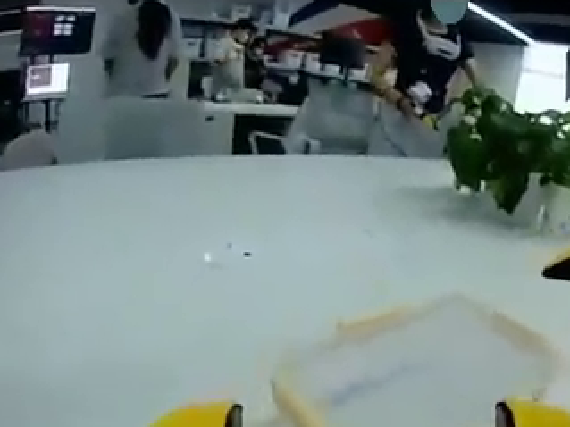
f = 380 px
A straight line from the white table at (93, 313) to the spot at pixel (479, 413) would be 351 mm long.
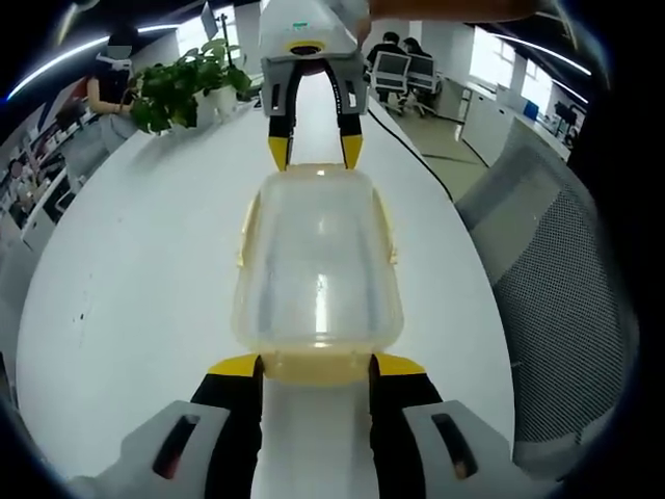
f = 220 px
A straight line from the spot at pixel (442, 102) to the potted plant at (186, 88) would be 3736 mm long.
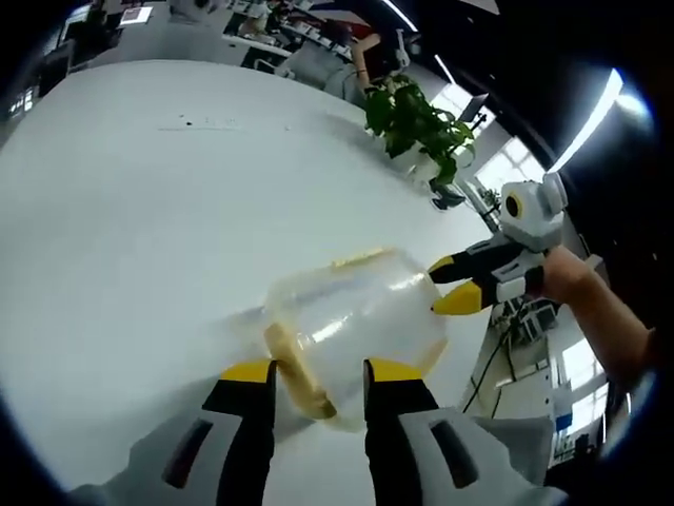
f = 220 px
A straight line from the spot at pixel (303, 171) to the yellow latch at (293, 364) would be 313 mm long.
